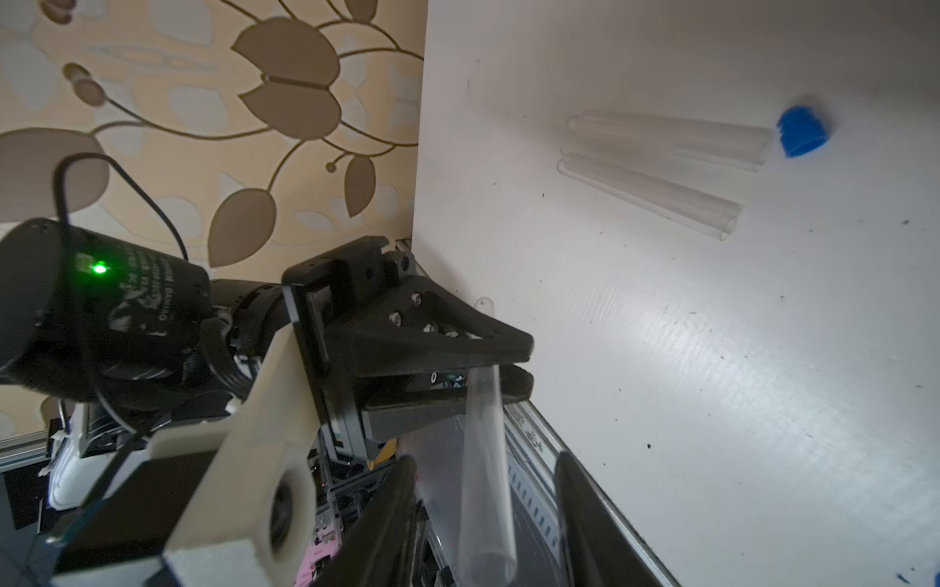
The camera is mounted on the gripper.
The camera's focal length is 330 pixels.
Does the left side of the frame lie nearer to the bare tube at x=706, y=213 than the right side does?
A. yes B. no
B. no
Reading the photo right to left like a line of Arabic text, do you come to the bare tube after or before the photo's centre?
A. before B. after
A. before
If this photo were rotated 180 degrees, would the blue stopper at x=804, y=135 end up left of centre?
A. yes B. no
A. yes
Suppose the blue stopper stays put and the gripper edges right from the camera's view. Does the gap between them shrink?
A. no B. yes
B. yes
